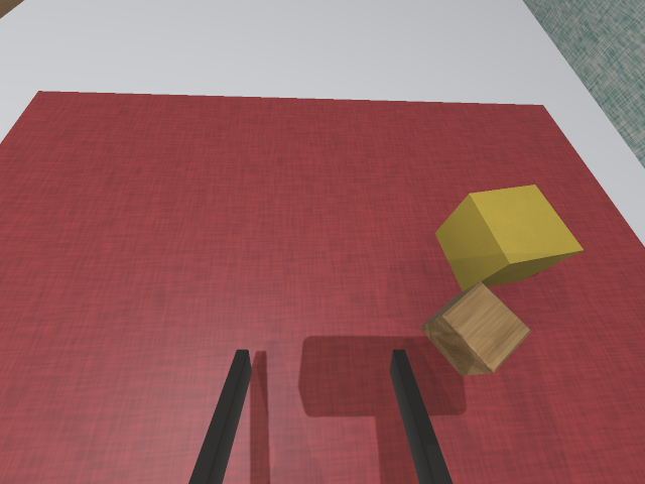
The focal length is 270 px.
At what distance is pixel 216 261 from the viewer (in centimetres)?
15.3

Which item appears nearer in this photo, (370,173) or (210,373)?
(210,373)

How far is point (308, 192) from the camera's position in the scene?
0.598 ft

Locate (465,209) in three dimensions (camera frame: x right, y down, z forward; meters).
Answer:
(0.076, -0.017, 0.143)

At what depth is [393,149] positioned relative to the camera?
0.208 meters

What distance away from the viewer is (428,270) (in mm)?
160

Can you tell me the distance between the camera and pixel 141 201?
0.169 metres

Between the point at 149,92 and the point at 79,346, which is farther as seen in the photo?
the point at 149,92

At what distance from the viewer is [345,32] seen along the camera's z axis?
0.294m

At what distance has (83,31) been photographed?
0.851 feet

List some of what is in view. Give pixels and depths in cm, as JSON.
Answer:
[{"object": "block", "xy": [476, 331], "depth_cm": 11.6}]

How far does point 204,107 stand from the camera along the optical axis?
0.709 ft

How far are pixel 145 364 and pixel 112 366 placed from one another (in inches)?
0.58

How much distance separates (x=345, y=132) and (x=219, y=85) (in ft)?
0.397

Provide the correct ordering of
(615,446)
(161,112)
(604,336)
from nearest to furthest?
(615,446), (604,336), (161,112)

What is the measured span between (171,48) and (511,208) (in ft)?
1.035

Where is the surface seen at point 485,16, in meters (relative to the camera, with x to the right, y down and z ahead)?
(0.206, -0.284, 0.339)

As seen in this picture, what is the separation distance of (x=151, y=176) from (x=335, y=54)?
214 mm
